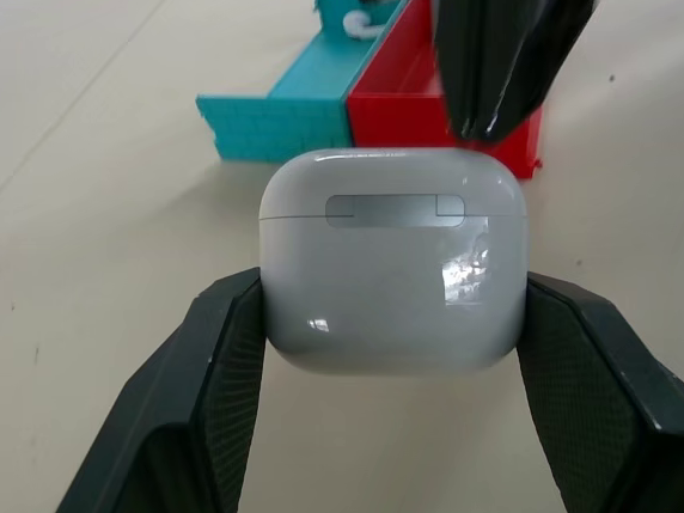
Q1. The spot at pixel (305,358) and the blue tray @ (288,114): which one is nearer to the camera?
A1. The spot at pixel (305,358).

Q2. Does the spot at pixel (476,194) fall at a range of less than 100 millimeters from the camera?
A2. yes

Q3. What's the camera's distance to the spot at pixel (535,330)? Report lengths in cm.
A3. The spot at pixel (535,330) sits about 8.8 centimeters away.

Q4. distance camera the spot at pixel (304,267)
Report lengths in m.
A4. Looks like 0.088 meters.

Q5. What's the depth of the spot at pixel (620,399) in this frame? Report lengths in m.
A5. Its depth is about 0.060 meters.

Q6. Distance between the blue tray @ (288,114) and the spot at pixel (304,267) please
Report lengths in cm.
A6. Estimated: 17.5 centimeters.

